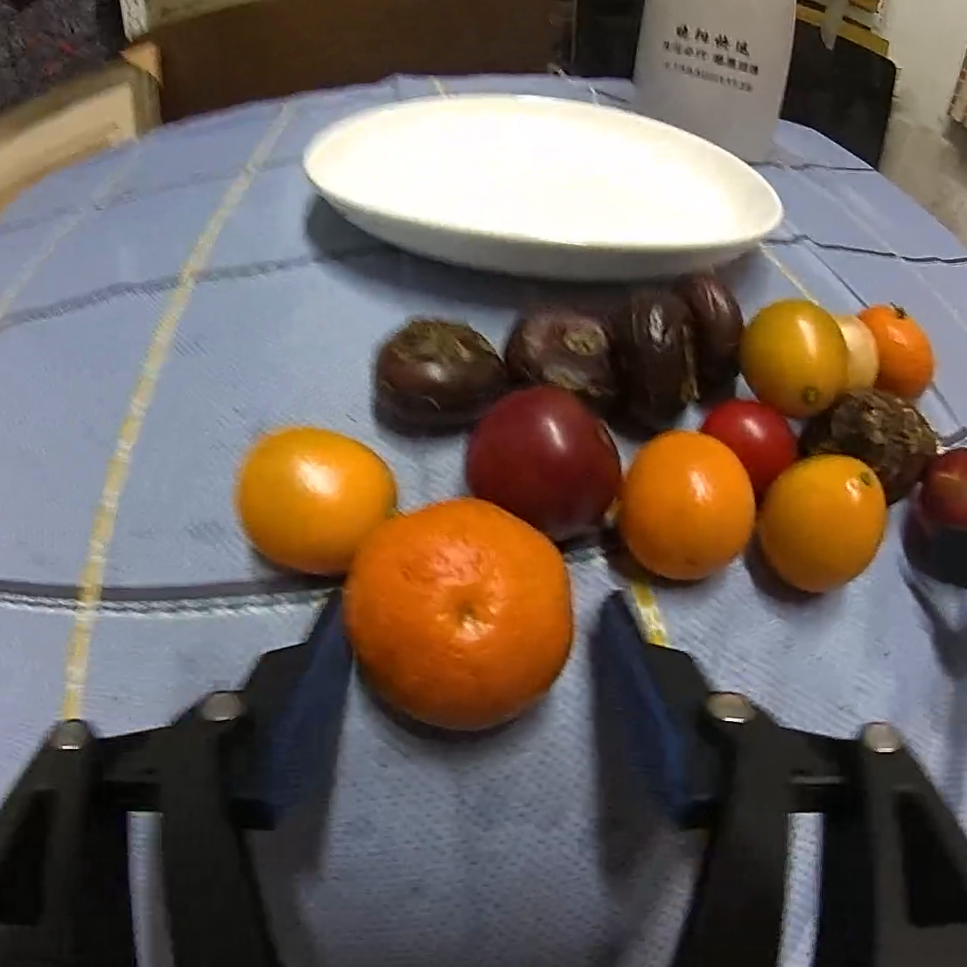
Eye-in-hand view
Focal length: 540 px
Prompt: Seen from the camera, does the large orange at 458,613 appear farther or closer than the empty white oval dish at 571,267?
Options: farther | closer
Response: closer

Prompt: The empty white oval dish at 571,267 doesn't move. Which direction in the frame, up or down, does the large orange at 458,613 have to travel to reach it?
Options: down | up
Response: up

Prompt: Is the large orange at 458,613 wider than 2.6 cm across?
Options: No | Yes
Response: Yes

